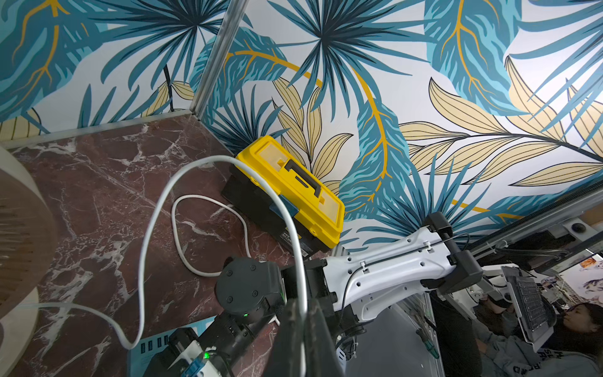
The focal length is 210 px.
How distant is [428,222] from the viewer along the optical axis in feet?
1.100

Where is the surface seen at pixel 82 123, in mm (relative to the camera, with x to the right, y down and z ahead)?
(-529, -145, 509)

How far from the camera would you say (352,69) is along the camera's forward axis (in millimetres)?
604

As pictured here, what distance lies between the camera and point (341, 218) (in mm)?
635

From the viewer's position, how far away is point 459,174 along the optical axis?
622 millimetres

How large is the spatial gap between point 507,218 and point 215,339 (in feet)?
2.666

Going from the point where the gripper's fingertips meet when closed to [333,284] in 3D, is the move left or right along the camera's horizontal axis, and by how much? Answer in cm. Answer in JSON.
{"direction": "right", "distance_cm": 4.6}

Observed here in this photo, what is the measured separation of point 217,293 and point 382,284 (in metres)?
0.225

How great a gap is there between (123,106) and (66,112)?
0.123m

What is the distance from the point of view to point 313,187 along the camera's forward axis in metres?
0.648

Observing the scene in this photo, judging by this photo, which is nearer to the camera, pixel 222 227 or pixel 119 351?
pixel 119 351

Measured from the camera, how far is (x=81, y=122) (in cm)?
50.9

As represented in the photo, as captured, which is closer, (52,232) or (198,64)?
(52,232)

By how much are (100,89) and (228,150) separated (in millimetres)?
361

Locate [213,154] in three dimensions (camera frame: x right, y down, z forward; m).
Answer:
(-0.297, -0.106, 0.716)

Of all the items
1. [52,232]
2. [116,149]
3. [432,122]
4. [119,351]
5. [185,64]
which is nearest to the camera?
[119,351]

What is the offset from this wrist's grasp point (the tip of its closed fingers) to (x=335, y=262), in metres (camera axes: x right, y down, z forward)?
(0.053, 0.056, 0.226)

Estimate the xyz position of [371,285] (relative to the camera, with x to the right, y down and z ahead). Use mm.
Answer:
(100, 131, 303)

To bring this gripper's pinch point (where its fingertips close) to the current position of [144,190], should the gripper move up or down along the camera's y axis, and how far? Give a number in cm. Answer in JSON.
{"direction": "up", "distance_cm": 4.3}

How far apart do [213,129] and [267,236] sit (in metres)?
0.480

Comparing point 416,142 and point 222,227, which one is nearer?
point 222,227

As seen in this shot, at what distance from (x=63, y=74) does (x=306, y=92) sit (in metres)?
0.555

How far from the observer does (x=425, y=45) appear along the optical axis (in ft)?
1.731

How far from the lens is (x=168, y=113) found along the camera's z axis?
71.1cm

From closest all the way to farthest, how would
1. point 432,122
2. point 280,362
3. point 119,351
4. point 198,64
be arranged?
point 280,362 → point 119,351 → point 432,122 → point 198,64

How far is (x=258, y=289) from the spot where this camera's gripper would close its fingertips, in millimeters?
159

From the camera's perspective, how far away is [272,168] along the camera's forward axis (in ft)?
1.839
